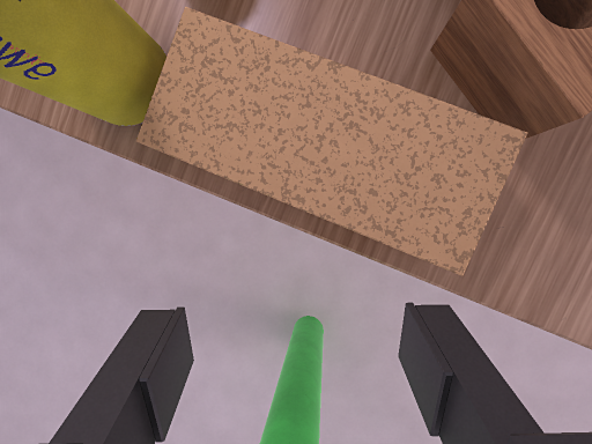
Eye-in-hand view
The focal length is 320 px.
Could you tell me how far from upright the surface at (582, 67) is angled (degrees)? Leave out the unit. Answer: 90
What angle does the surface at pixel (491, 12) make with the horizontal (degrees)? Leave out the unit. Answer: 89
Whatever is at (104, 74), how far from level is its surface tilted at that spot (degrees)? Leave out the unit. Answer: 90
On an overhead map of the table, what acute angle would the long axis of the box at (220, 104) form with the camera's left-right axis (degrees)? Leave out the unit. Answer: 22
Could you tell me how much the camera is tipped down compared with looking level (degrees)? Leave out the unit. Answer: 84
